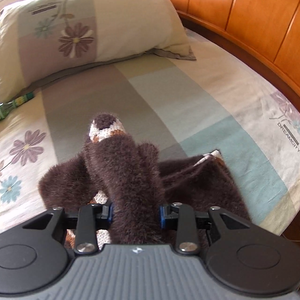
- the pillow @ (83,37) camera depth (cm): 39.2
- distance the bed @ (185,95) to the pillow @ (83,37) (cm): 32.9
- depth reading for the spot at (40,285) (cm): 3.3
- the bed @ (185,95) distance from lens (cm): 37.6
- the spot at (10,111) distance to camera (cm): 35.7
